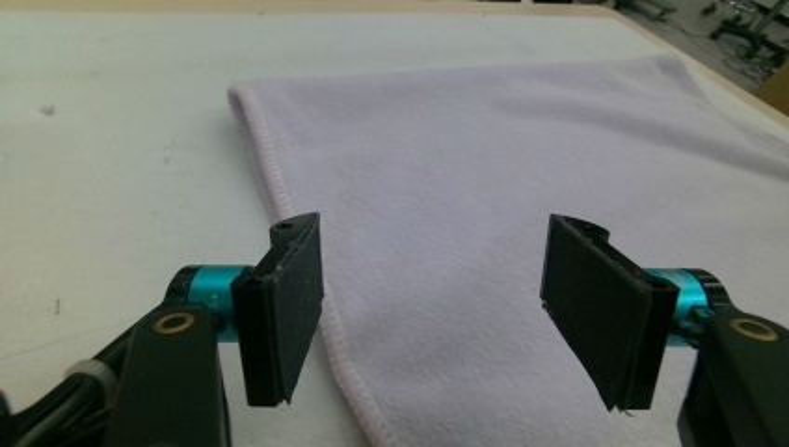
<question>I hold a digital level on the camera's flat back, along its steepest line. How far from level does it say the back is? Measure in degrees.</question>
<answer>about 43 degrees</answer>
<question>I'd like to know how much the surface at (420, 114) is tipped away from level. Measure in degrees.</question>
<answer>about 0 degrees</answer>
